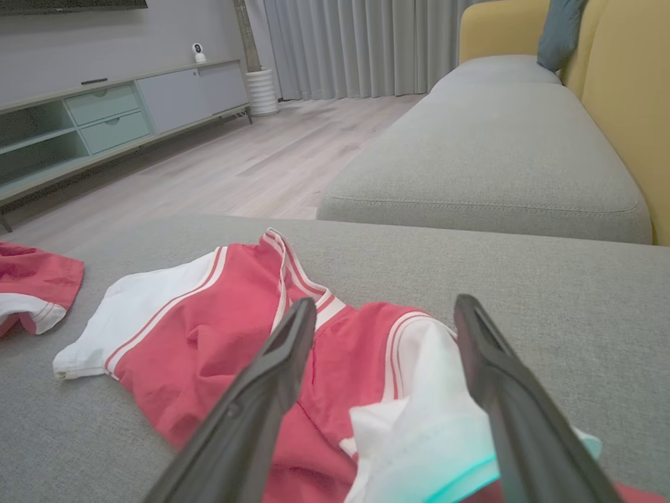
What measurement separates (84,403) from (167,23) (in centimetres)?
326.7

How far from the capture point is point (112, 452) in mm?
218

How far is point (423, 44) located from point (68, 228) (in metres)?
3.146

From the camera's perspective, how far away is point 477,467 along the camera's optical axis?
0.272 ft

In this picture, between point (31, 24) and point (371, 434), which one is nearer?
point (371, 434)

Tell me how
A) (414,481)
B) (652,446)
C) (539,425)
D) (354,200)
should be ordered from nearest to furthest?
(539,425)
(414,481)
(652,446)
(354,200)

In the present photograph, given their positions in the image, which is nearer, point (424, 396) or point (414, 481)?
point (414, 481)

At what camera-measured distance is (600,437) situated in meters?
0.156

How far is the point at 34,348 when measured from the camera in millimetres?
326

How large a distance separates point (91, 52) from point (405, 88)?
8.291 feet

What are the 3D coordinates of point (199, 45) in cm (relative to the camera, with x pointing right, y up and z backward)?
(-106.5, 164.3, -299.5)

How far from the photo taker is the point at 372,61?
350.9 centimetres

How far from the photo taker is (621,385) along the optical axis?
176mm

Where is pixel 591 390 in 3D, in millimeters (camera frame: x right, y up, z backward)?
(151, -82, -178)

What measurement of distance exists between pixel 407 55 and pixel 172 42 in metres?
1.998

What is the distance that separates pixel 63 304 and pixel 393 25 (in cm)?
371.0

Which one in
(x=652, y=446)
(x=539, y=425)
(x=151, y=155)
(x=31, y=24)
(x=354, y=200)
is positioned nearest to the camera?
(x=539, y=425)

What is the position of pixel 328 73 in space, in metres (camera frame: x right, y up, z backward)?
(-0.056, 1.846, -3.757)

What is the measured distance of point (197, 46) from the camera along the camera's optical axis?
2950 millimetres

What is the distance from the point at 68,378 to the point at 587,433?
35.4cm

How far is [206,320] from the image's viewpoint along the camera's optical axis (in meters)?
0.283

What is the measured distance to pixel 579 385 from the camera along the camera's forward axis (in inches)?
7.18

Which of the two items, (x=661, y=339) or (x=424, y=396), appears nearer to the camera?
(x=424, y=396)
